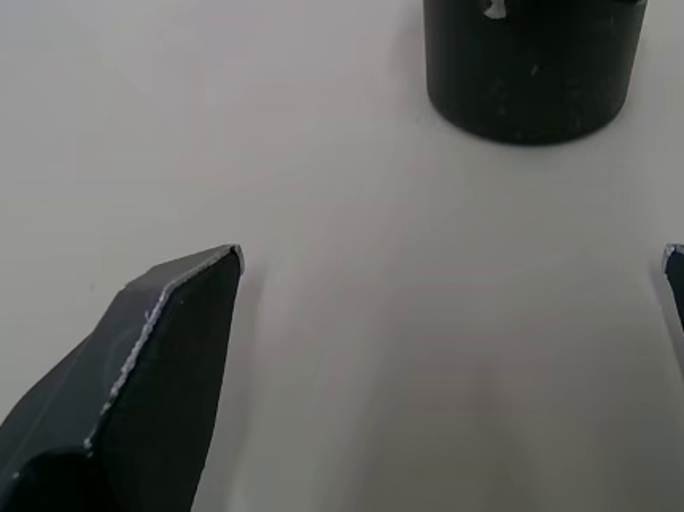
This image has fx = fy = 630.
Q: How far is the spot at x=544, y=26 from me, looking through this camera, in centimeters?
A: about 10.7 centimeters
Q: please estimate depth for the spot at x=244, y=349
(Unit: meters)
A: about 0.109 meters
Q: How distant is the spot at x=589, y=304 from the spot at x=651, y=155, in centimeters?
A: about 4.3 centimeters
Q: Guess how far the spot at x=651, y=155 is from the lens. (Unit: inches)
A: about 4.9 inches
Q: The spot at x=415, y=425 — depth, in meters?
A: about 0.095 meters
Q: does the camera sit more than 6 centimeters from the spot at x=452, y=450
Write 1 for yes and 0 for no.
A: 1
